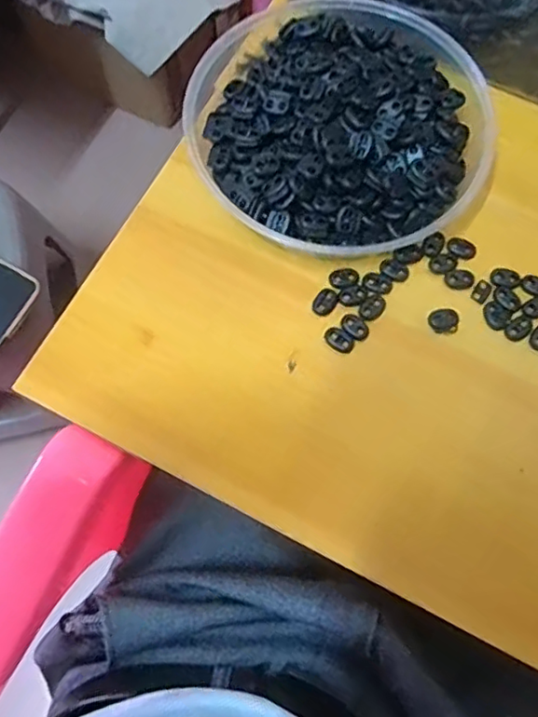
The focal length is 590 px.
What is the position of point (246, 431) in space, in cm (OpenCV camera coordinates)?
(-1.6, 5.2, 42.2)

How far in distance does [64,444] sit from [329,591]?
20.5 cm

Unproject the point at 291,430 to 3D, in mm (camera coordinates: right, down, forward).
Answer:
(16, 51, 420)

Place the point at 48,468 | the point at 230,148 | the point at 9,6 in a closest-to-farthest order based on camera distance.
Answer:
the point at 48,468
the point at 230,148
the point at 9,6

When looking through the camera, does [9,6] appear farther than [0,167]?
No

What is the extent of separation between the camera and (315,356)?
425 millimetres

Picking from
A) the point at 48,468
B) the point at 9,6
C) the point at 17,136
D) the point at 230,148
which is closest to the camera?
the point at 48,468

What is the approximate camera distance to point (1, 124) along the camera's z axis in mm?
1106

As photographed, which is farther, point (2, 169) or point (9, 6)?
point (2, 169)

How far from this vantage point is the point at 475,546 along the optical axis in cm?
39.4

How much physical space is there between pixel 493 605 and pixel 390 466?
0.112 metres

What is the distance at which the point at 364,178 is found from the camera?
41.8 cm

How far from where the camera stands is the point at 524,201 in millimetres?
465

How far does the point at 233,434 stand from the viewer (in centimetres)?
42.2

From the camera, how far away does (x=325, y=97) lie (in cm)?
43.7

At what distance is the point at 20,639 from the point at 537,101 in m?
0.565

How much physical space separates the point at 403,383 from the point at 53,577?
0.273 meters

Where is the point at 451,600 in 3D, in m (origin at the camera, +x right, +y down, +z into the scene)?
(0.121, 0.160, 0.387)

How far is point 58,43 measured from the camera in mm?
1075

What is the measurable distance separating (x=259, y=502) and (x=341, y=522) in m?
0.059

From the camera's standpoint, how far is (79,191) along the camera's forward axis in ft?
3.791

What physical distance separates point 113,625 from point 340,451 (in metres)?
0.188

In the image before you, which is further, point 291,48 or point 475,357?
point 291,48
